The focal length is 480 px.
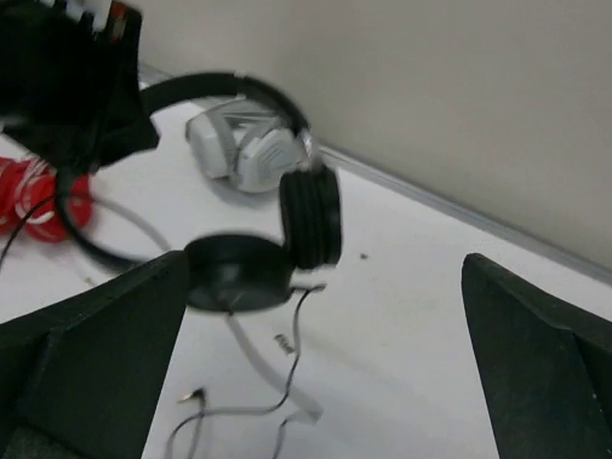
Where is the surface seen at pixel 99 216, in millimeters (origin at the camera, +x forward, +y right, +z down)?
(652, -273, -19)

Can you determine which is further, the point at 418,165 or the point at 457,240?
the point at 418,165

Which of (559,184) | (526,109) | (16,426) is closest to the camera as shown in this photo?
(16,426)

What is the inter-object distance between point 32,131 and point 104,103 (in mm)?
39

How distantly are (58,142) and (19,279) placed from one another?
1.282 ft

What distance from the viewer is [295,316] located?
22.81 inches

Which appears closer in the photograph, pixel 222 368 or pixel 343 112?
pixel 222 368

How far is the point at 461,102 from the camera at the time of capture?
0.632m

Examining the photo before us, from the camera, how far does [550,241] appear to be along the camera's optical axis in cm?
70.4

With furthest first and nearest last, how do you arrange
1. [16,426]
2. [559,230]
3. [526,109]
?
[559,230] → [526,109] → [16,426]

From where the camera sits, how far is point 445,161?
712 mm

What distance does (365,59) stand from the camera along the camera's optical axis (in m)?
0.668

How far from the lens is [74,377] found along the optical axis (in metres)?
0.092

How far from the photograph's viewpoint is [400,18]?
1.962ft

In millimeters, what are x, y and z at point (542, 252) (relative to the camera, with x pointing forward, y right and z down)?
(683, 351, 35)

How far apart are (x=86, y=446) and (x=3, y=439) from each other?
2.5 cm

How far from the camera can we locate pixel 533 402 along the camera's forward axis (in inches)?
3.66

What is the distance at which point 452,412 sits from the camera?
0.520 meters

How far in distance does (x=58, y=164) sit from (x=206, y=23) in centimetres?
59.8

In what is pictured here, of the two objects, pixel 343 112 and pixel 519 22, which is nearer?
pixel 519 22

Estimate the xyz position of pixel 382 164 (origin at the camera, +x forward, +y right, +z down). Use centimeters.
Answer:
(78.3, 12.8, -10.9)

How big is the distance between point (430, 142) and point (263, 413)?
0.444 meters

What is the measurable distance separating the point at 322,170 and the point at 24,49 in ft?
0.538
